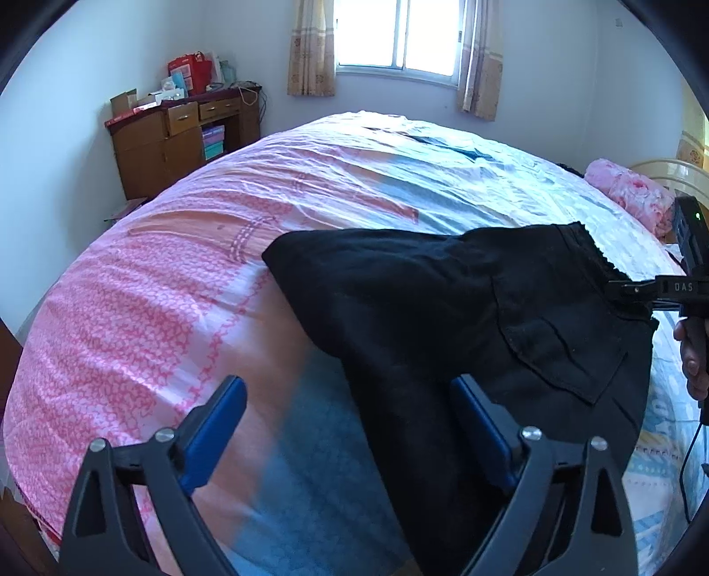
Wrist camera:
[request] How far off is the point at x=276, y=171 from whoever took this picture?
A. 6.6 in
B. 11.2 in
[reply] B
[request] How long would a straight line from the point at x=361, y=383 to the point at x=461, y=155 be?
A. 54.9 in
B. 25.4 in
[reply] B
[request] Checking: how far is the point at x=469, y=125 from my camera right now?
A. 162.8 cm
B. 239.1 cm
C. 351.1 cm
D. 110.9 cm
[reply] A
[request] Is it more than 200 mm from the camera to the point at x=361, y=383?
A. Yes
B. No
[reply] B
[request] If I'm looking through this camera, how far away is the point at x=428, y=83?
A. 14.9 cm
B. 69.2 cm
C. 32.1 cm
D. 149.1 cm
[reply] D
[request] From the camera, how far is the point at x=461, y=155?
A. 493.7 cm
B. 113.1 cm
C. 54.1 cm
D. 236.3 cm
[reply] C
